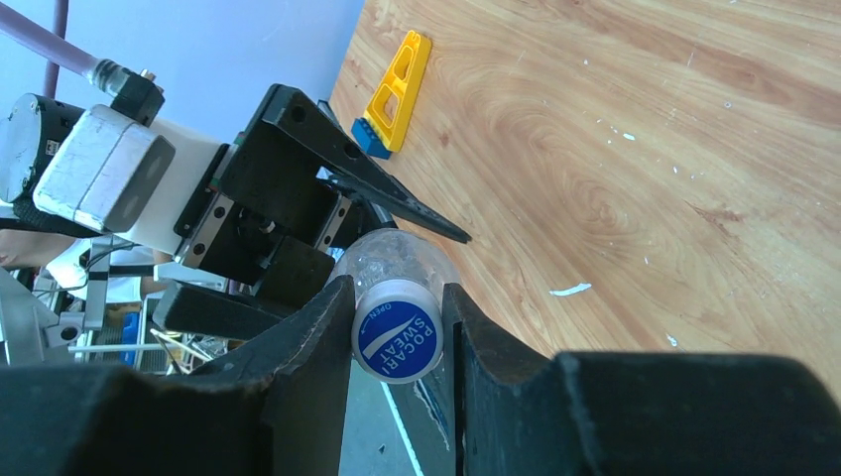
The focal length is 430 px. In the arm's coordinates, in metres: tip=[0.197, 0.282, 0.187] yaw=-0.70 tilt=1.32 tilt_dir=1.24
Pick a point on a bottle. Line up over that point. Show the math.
Bottle: at (401, 270)
Where the gripper would land: (399, 287)
Error right in the image ≈ 0.005 m
Error up in the image ≈ 0.005 m
Image right, in the arm's axes = (cos(yaw), sin(yaw)) = (cos(-0.70), sin(-0.70)) = (0.765, -0.644)
Image up, in the arm's axes = (-sin(yaw), cos(yaw)) = (0.644, 0.765)
Move = error right × image right + error up × image up = 0.005 × (0.765, -0.644) + 0.005 × (0.644, 0.765) = (0.007, 0.001) m
Goal = tip + move = (0.197, 0.282) + (0.007, 0.001) = (0.204, 0.283) m
Length of the move = √(0.007² + 0.001²) = 0.007 m
Lined up before moving (within 0.02 m)? 0.007 < 0.02, so yes
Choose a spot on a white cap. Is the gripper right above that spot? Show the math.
White cap: at (398, 329)
Where the gripper would land: (399, 287)
Error right in the image ≈ 0.014 m
Error up in the image ≈ -0.015 m
Image right, in the arm's axes = (cos(yaw), sin(yaw)) = (cos(-0.70), sin(-0.70)) = (0.765, -0.644)
Image up, in the arm's axes = (-sin(yaw), cos(yaw)) = (0.644, 0.765)
Move = error right × image right + error up × image up = 0.014 × (0.765, -0.644) + (-0.015) × (0.644, 0.765) = (0.001, -0.020) m
Goal = tip + move = (0.197, 0.282) + (0.001, -0.020) = (0.198, 0.262) m
Length of the move = √(0.001² + (-0.020)²) = 0.02002 m
Lined up (within 0.02 m)? 0.02002 ≥ 0.02, so no
